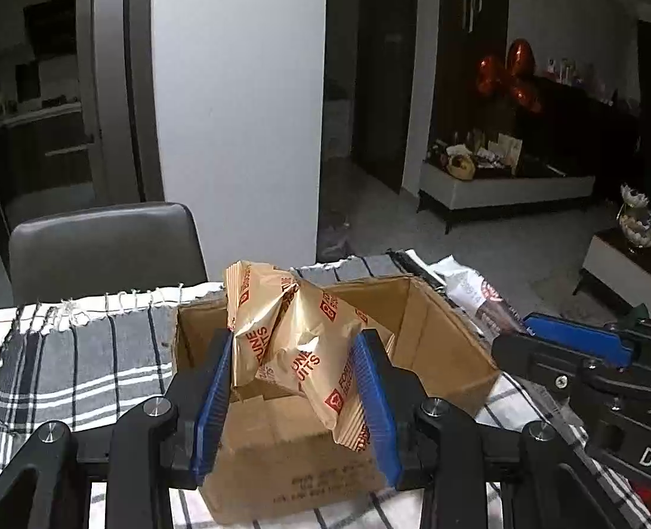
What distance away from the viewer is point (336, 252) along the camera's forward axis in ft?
5.901

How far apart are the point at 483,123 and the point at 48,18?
3.705 meters

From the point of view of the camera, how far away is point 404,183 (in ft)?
9.169

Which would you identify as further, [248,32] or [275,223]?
[275,223]

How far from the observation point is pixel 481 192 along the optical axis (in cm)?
225.7

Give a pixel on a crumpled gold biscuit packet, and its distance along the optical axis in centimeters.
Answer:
(300, 342), 11.1 centimeters

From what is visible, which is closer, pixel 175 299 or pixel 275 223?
pixel 175 299

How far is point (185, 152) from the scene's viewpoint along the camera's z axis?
115.3cm

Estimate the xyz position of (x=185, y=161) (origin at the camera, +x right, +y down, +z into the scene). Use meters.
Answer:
(-0.482, -0.357, 1.172)

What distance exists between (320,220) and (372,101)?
5.685ft

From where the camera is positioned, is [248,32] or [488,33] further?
[488,33]

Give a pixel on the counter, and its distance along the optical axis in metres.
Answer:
(73, 371), 0.381 metres

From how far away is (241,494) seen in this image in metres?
0.221

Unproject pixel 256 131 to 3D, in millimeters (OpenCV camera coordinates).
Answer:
(-237, -466, 1211)

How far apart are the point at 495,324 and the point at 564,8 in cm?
360.6

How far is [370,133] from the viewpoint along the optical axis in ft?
10.301

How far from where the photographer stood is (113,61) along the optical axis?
3.209ft

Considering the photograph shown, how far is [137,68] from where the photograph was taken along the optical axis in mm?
936
